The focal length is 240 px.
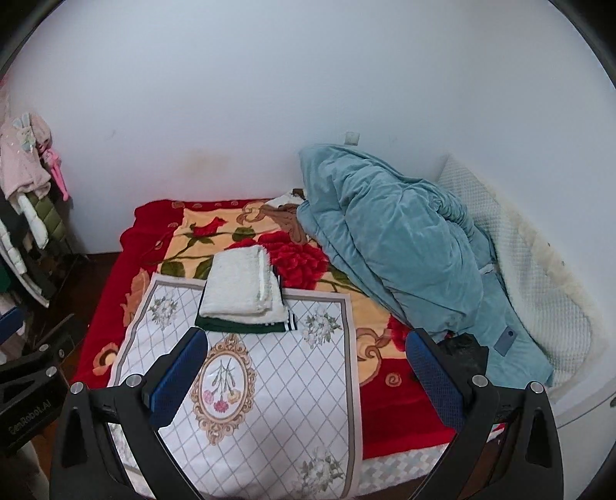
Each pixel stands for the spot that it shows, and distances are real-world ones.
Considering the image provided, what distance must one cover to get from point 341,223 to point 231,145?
69.6 cm

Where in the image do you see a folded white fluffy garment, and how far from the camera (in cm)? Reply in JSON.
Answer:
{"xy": [241, 286], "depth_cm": 79.2}

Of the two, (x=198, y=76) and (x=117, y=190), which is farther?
(x=117, y=190)

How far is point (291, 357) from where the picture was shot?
0.697 metres

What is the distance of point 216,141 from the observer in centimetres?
103.6

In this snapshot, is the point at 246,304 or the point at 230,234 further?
the point at 230,234

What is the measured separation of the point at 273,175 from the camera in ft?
4.045

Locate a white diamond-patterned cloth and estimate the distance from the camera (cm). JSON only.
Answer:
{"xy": [293, 377], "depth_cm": 64.9}

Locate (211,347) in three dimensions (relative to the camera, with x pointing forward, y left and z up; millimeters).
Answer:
(696, 312, -287)

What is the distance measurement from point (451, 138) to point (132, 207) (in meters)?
2.043

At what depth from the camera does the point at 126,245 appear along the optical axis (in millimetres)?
973

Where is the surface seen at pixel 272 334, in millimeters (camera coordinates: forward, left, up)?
(744, 113, -246)

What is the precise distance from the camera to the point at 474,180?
1010 millimetres

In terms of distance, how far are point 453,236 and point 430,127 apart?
0.752m

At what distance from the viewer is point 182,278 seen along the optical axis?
896 millimetres

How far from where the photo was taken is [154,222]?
1.110 meters

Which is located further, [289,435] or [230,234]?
[230,234]

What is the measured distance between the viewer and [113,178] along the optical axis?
3.373ft

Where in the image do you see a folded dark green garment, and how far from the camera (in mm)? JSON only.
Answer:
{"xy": [239, 326], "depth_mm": 745}

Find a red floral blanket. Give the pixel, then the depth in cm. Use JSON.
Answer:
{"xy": [397, 404], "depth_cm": 59.6}

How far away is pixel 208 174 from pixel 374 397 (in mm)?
1291

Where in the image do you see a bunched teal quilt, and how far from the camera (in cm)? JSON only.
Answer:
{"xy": [400, 246], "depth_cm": 69.3}
